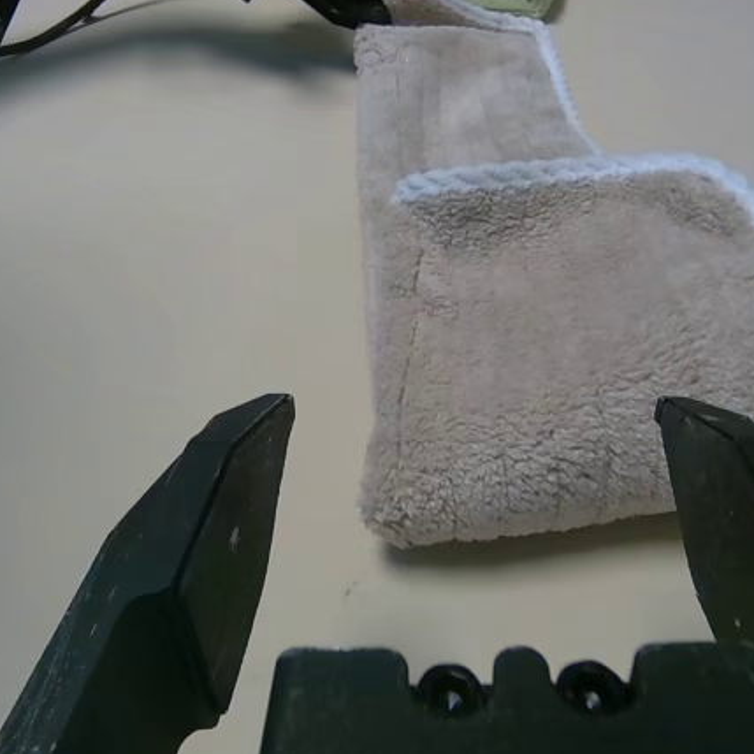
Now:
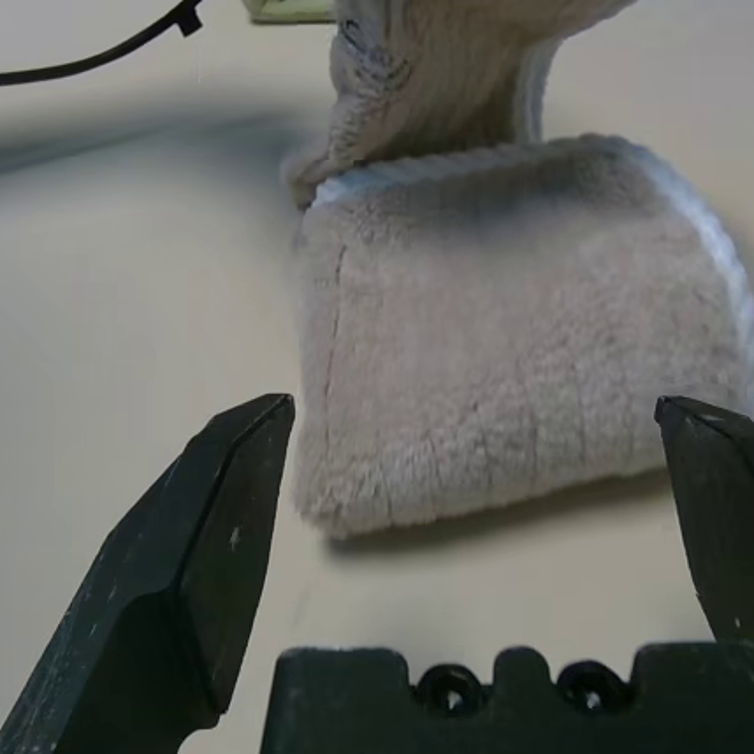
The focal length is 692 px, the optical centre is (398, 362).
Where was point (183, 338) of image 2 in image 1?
[254, 326]
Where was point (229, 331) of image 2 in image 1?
[299, 323]
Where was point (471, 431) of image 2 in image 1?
[546, 456]
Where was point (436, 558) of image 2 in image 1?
[495, 577]
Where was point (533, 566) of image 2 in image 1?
[592, 597]
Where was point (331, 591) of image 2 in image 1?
[388, 599]
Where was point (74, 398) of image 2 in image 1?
[145, 376]
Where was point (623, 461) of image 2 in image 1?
hidden
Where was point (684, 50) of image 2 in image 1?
out of view
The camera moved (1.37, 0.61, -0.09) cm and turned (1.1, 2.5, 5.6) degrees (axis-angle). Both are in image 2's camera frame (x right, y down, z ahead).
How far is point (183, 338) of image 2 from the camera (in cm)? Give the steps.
In image 1: (254, 326)
Lens distortion: small
Without the rotation = (254, 326) rotated by (-1.1, -2.5, -5.6) degrees = (220, 355)
Shift in x = 220 - 183 = 37 px
Pixels from centre = 220 - 398 = -178 px
Depth = (focal length × move right - pixels from centre × move ahead) / shift = (692 × 1.37 - (-178) × (-0.09)) / 37 = (948.04 - 16.02) / 37 = 932.02 / 37 = 25.2 cm
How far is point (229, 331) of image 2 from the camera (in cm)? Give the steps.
In image 1: (299, 323)
Lens distortion: small
Without the rotation = (299, 323) rotated by (-1.1, -2.5, -5.6) degrees = (265, 347)
Shift in x = 265 - 229 = 36 px
Pixels from centre = 265 - 398 = -133 px
Depth = (focal length × move right - pixels from centre × move ahead) / shift = (692 × 1.37 - (-133) × (-0.09)) / 36 = (948.04 - 11.97) / 36 = 936.07 / 36 = 26.0 cm
